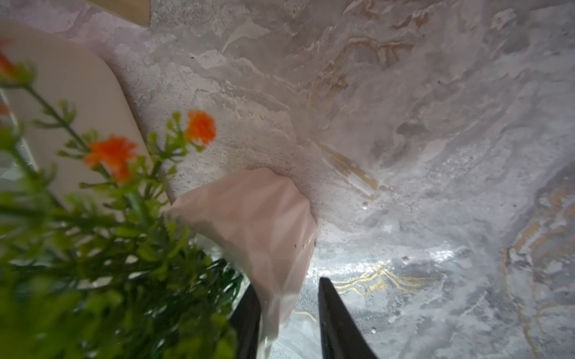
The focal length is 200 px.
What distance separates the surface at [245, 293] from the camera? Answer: 8.2 cm
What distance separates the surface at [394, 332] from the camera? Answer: 15.4 cm
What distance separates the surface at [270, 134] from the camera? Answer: 15.0 cm
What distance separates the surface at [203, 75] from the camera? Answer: 15.8 cm
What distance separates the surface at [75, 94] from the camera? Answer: 14.3 cm
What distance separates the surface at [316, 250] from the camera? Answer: 15.9 cm
